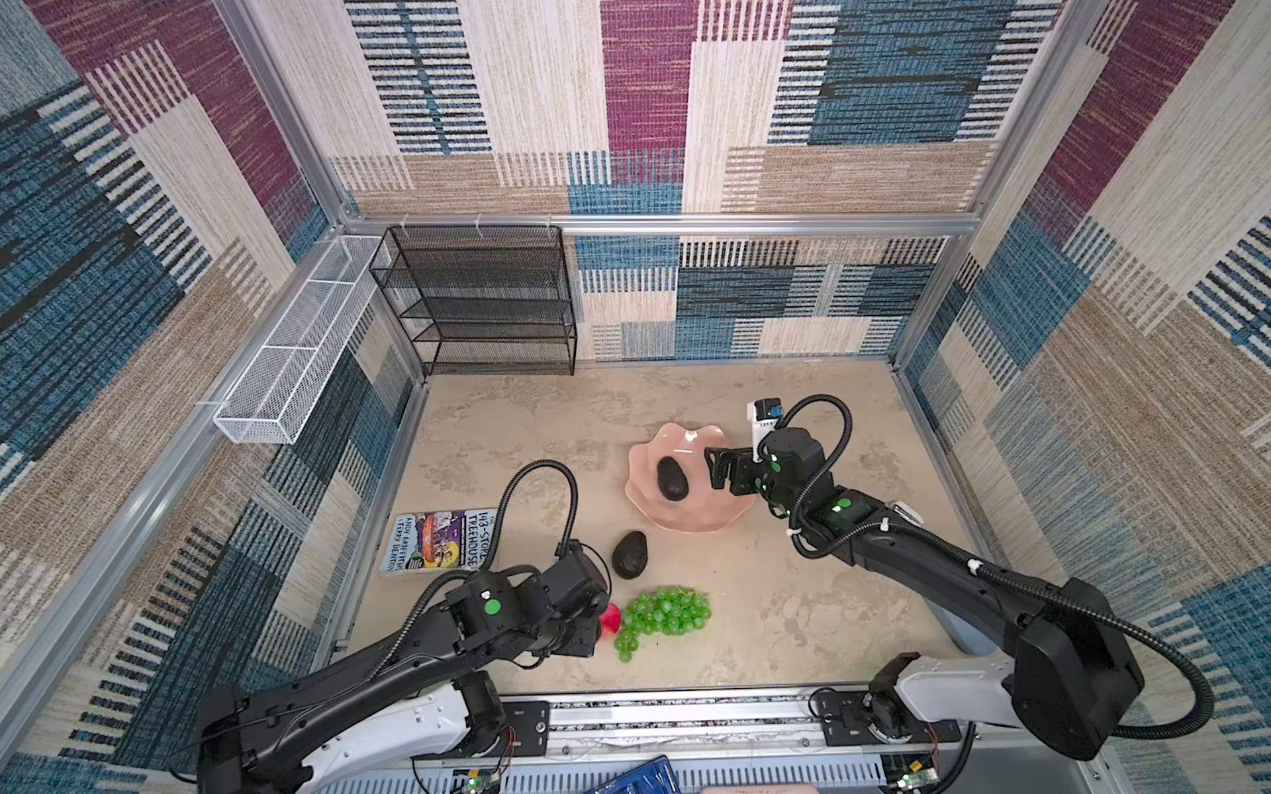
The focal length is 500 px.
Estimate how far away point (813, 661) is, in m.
0.811
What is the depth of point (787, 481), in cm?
64.6
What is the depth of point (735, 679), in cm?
79.5
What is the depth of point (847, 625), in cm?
84.5
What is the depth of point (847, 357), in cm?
127.5
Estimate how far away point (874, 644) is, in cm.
82.6
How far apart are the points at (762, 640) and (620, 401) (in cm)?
58.0
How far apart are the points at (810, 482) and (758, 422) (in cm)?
14.8
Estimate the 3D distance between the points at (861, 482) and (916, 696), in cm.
46.5
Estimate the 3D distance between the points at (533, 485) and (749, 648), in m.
0.503
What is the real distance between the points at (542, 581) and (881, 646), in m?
0.601
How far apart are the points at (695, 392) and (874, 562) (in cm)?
66.4
